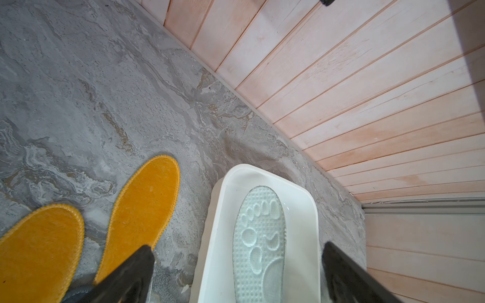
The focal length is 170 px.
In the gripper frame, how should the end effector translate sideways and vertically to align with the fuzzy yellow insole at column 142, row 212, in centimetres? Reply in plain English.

Aligning the claw with the fuzzy yellow insole at column 142, row 212 in the gripper's frame takes 13.8cm left and 9.2cm down.

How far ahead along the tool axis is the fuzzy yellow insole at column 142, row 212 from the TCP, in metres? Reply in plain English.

Ignoring sideways offset, the fuzzy yellow insole at column 142, row 212 is ahead of the fingertips along the gripper's axis by 0.121m.

